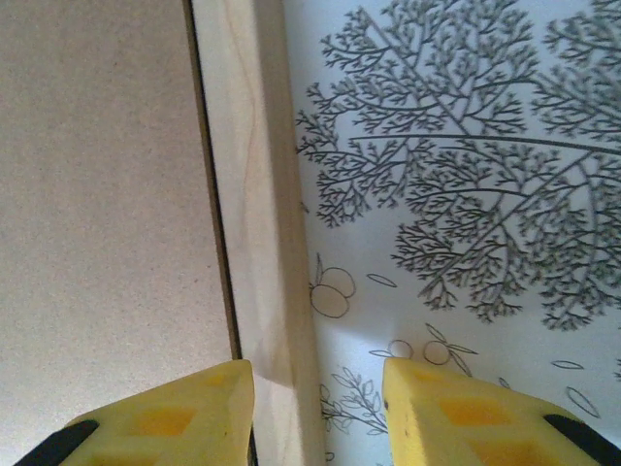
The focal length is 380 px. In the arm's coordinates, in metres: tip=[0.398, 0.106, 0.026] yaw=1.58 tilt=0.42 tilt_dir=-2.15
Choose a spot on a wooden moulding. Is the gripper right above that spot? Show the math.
Wooden moulding: at (240, 33)
Spot straight below the gripper: (335, 349)
Offset right in the picture ≈ -0.021 m
Offset up in the picture ≈ 0.083 m
Picture right, in the arm's axes = (cos(yaw), sin(yaw)) = (cos(1.58), sin(1.58)) = (-0.009, 1.000)
Picture up, in the arm's axes = (-sin(yaw), cos(yaw)) = (-1.000, -0.009)
Move = offset right · picture right + offset up · picture up = -0.021 · (-0.009, 1.000) + 0.083 · (-1.000, -0.009) = (-0.083, -0.022) m
Goal = tip + move = (0.398, 0.106) + (-0.083, -0.022) = (0.315, 0.084) m
Distance to move = √((-0.083)² + (-0.022)²) = 0.086 m
Lined up (within 0.02 m)? 0.086 ≥ 0.02, so no
